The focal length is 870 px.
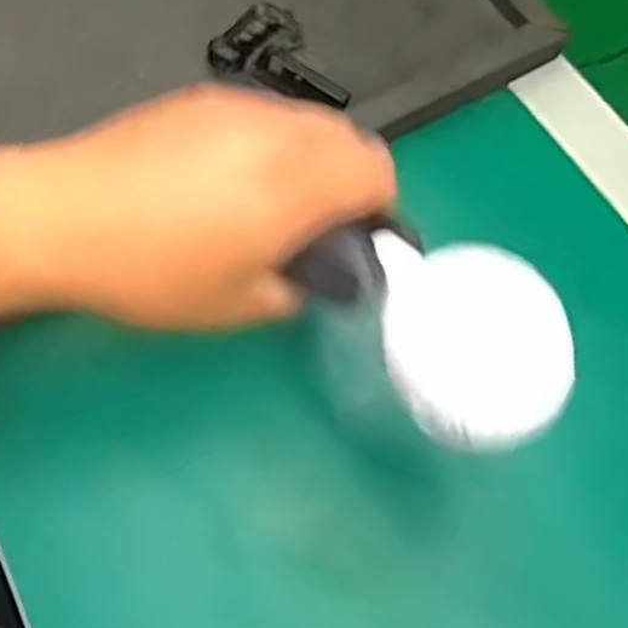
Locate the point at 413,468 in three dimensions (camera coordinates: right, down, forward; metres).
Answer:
(0.041, 0.064, 0.411)

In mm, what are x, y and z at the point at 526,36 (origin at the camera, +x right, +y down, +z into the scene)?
(119, -156, 490)

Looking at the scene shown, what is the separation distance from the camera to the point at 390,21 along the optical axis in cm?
49.8

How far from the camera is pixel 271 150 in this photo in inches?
12.57

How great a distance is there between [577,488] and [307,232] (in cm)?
19.3

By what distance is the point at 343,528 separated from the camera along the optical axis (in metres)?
0.405

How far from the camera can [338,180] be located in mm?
331

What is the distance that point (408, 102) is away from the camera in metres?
0.467

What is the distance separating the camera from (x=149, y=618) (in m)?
0.392

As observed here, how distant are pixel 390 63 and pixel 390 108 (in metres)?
0.037

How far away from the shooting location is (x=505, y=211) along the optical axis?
496 mm

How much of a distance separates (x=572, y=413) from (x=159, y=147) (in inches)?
10.00

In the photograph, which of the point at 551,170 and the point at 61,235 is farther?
the point at 551,170

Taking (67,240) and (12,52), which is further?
(12,52)

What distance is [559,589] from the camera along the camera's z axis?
0.421 metres

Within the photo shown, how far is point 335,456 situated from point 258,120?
160 mm

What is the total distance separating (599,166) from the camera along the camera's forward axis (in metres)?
0.497

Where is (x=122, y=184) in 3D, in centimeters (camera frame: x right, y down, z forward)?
(-6.9, -4.7, 30.6)

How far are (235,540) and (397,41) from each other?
0.918 feet

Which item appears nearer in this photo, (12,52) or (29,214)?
(29,214)

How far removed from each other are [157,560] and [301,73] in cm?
25.5
